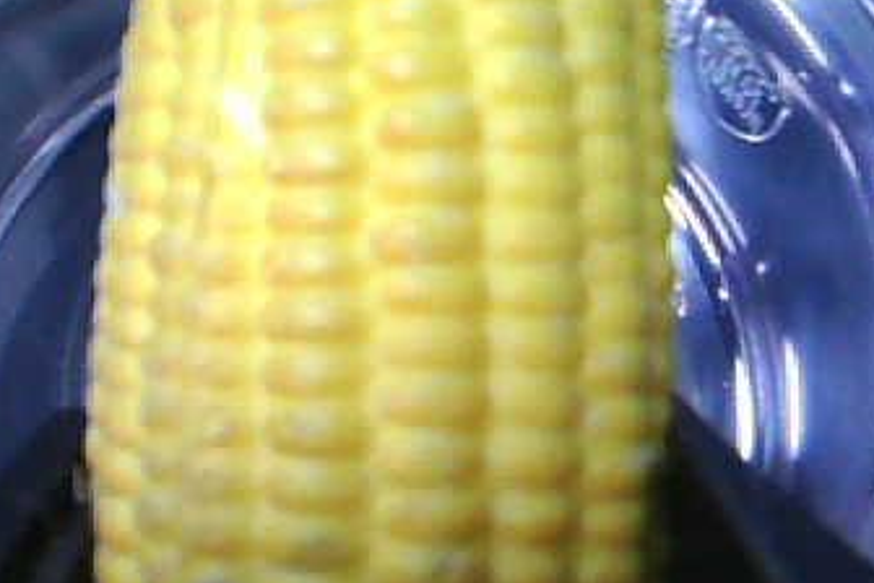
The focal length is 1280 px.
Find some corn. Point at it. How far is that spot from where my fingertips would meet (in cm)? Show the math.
Where the fingertips would meet: pixel (373, 498), depth ≈ 11.7 cm
Corn: pixel (381, 360), depth ≈ 8.0 cm
Ahead = object depth - fingertip depth = 8.0 - 11.7 = -3.7 cm
Right of the fingertips ≈ 0.0 cm
Down from the fingertips ≈ -1.8 cm
Distance = √(ahead² + right² + down²) = √((-3.7)² + 0.0² + (-1.8)²) = 4.1 cm
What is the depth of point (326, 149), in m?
0.08
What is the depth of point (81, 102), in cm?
31.0
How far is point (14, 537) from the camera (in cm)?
8.4
